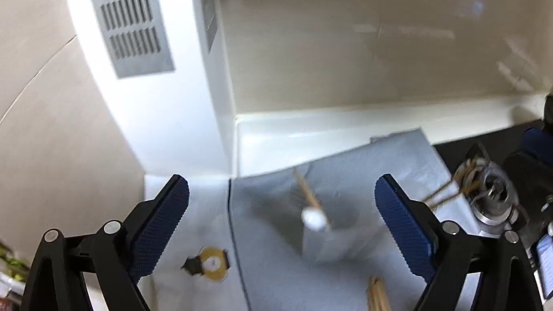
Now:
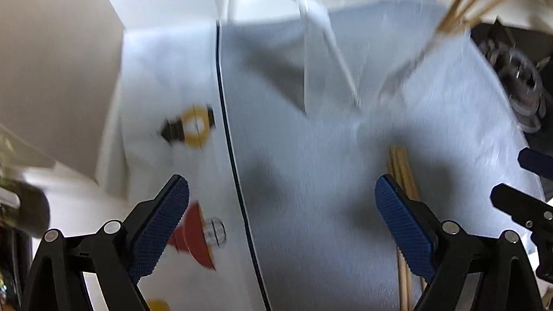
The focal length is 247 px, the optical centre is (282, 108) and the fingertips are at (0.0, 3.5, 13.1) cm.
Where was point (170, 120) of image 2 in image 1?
[190, 256]
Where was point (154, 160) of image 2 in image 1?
[179, 287]
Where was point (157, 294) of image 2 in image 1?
out of view
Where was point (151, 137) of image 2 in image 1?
[175, 269]
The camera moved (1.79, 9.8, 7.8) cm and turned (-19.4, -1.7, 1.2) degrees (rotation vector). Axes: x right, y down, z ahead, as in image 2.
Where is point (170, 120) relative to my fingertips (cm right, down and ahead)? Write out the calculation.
In image 1: (190, 256)
Lens distortion: too large to triangulate
Estimated depth ≈ 29.4 cm
Right of the camera ≈ -14.3 cm
Down from the camera ≈ 1.6 cm
Offset = (right, down, depth) − fingertips = (-14.3, 1.6, 29.4) − (0.0, 3.5, 13.1) = (-14.3, -1.9, 16.3) cm
Between the fingers? no
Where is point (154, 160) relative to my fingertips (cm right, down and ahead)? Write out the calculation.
In image 1: (179, 287)
Lens distortion: too large to triangulate
Estimated depth ≈ 26.8 cm
Right of the camera ≈ -15.6 cm
Down from the camera ≈ 6.4 cm
Offset = (right, down, depth) − fingertips = (-15.6, 6.4, 26.8) − (0.0, 3.5, 13.1) = (-15.6, 2.9, 13.7) cm
Between the fingers? no
